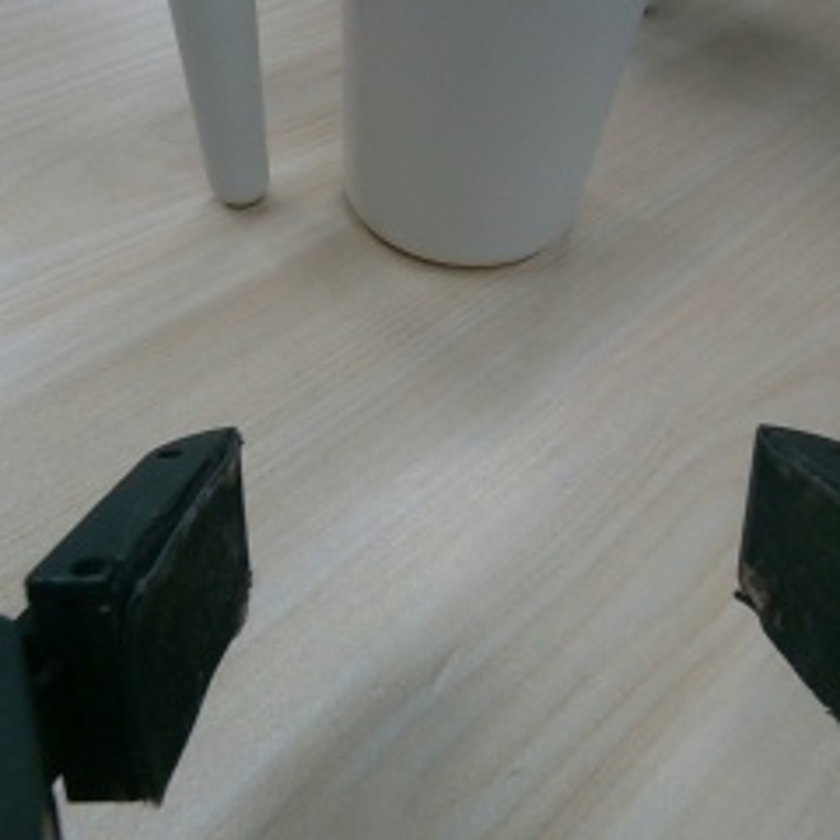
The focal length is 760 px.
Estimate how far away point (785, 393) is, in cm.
19.9
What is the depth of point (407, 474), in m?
0.172
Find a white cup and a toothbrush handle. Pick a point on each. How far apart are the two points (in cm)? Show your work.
White cup: pixel (477, 120), depth ≈ 17.9 cm
Toothbrush handle: pixel (222, 89), depth ≈ 18.8 cm
Difference in the image plane ≈ 6.4 cm
Depth difference = 18.8 − 17.9 = 0.9 cm
Straight-line distance = √(difference in the image plane² + depth difference²) = √(6.4² + 0.9²) = 6.5 cm
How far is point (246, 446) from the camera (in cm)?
17.3
